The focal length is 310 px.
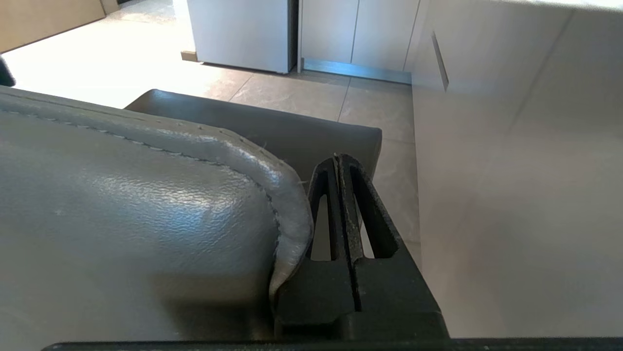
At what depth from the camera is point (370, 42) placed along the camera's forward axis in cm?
182.1

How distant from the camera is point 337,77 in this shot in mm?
2011

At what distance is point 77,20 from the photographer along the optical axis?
234.7cm

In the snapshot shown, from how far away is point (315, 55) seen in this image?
1.999 m
